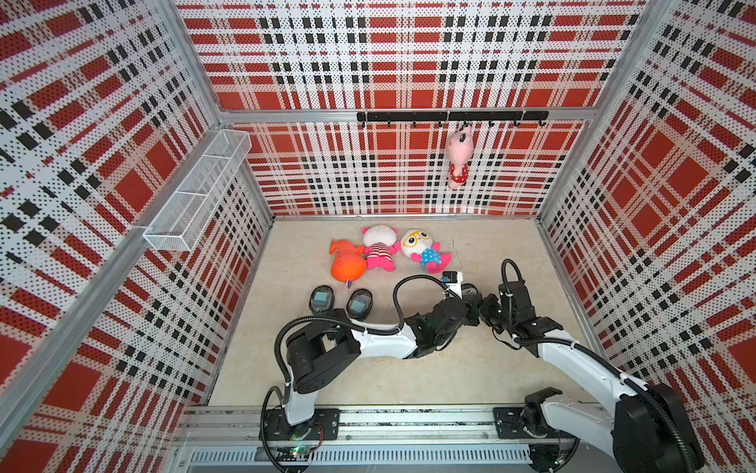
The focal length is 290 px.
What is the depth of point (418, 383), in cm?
81.7
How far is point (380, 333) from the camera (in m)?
0.547
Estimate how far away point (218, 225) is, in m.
0.932
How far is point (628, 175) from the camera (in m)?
0.823
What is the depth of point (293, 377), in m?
0.482
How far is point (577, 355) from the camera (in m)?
0.526
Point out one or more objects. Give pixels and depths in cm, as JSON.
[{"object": "white wire mesh basket", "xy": [213, 170], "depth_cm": 83.8}, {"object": "pink hanging plush toy", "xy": [459, 147], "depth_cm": 91.9}, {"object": "black hook rail", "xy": [388, 116], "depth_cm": 90.1}]
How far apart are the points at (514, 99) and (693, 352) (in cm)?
79.6
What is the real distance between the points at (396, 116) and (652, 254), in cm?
80.5
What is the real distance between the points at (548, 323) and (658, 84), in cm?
67.3
